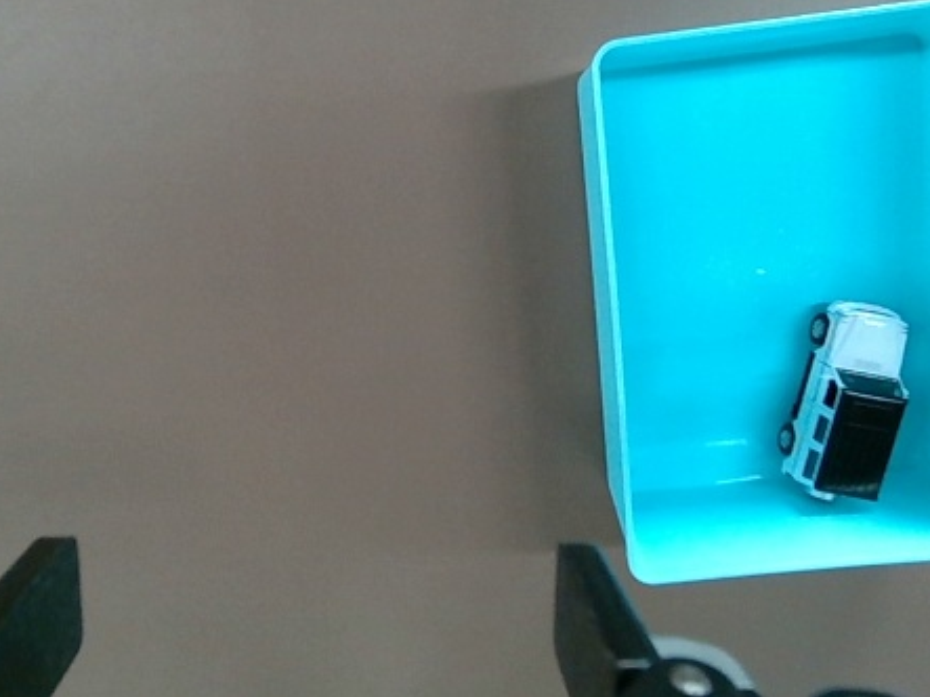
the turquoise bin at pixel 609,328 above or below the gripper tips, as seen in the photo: above
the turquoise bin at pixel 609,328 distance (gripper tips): 37 cm
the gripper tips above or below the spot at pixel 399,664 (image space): above
